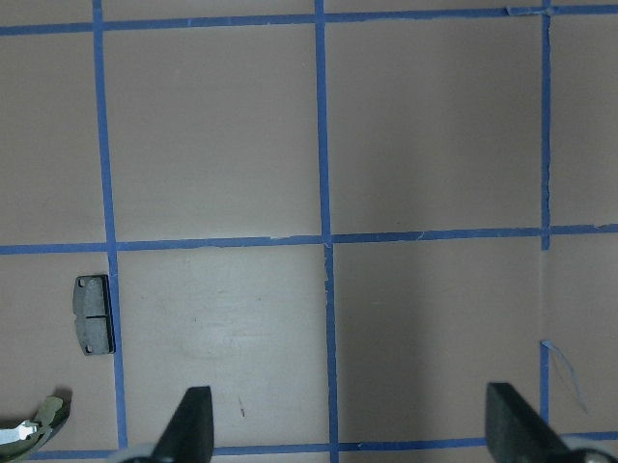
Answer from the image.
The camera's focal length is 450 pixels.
I'd like the distance from the camera to pixel (541,445). Use mm. A rough figure will do. Spell it out.
one hundred ten millimetres
how far away is pixel (42,447) from the camera in this shot
Use mm. A rough figure will do. Spell it out.
five hundred eleven millimetres
How long would a straight line from pixel (564,415) to pixel (232,162) be? Use mm. A rough figure will do. Spell it out.
four hundred seventy-four millimetres
What's the straight distance from pixel (42,447) over to pixel (166,173)? Use mm. A rough figure will do. Spell it out.
three hundred forty-six millimetres
